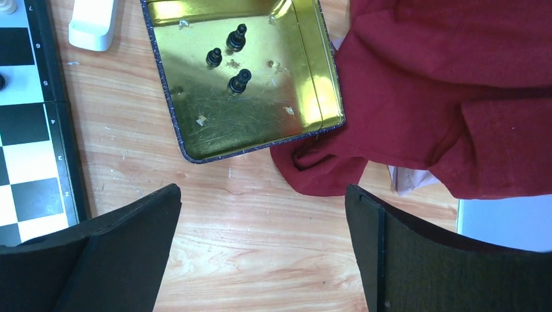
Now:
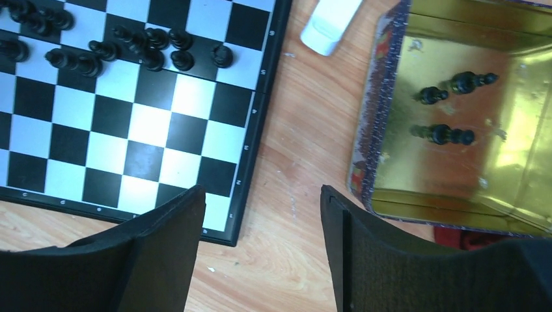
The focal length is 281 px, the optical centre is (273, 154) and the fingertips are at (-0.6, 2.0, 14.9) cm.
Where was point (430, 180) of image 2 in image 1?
[250, 124]
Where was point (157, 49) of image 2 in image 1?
out of view
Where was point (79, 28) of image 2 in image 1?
out of view
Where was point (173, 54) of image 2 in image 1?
out of view
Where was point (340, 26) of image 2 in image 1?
[104, 23]
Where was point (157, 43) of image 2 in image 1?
out of view
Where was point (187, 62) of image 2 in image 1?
out of view
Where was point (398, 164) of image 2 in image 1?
[217, 122]
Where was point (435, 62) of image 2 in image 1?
[206, 31]
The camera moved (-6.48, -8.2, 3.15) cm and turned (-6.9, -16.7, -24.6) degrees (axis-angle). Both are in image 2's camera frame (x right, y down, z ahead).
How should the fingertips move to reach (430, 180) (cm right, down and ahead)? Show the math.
In image 1: (250, 124)
Lens distortion: small
Without the rotation = (250, 124) rotated by (6.9, 16.7, 24.6) degrees = (354, 99)
Disparity in y = 99 - 180 = -81 px
Pixels from centre = 99 - 154 = -55 px
Depth = (focal length * move down - pixels from centre * move ahead) / disparity = (281 * (-8.2) - (-55) * 3.15) / (-81) = (-2304.2 - (-173.25)) / (-81) = -2130.95 / (-81) = 26.3 cm
Right of the camera: about 14.9 cm
Down from the camera: about 2.5 cm
From the fingertips = (right, down, depth) - fingertips = (14.9, 2.5, 26.3) - (-0.6, 2.0, 14.9) = (15.5, 0.5, 11.4) cm
Between the fingers? no
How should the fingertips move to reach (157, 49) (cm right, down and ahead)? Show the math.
In image 1: out of view, so can't triangulate
Depth by eye: about 22.3 cm
Right of the camera = (x - centre x) * depth / focal length = (157 - 273) * 22.3 / 281 = -9.2 cm
Down from the camera = (y - centre y) * depth / focal length = (49 - 154) * 22.3 / 281 = -8.3 cm
From the fingertips = (right, down, depth) - fingertips = (-9.2, -8.3, 22.3) - (-0.6, 2.0, 14.9) = (-8.6, -10.3, 7.4) cm
Between the fingers? no
